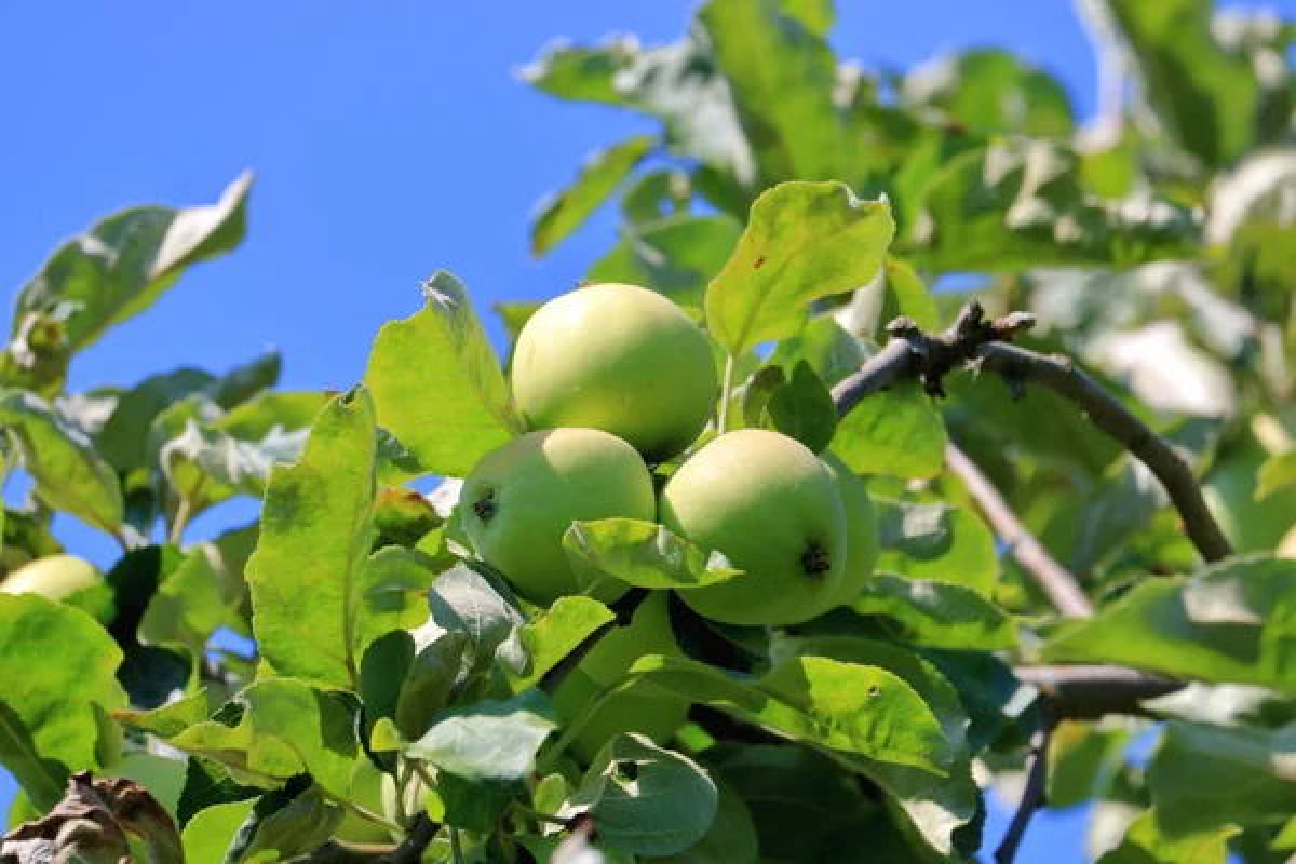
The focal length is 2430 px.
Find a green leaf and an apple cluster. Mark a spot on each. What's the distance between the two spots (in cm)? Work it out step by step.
Green leaf: pixel (817, 705), depth: about 72.5 cm
Apple cluster: pixel (666, 474), depth: about 76.0 cm
Difference in the image plane: about 8.2 cm
Depth difference = 76.0 - 72.5 = 3.5 cm
Total distance = sqrt(difference in the image plane^2 + depth difference^2) = sqrt(8.2^2 + 3.5^2) = 8.9 cm
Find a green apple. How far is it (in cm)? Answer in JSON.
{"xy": [616, 368], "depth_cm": 73.3}
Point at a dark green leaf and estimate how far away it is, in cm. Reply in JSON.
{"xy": [318, 549], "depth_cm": 70.2}
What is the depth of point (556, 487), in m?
0.699
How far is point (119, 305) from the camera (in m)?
1.106
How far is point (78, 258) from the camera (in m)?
1.094
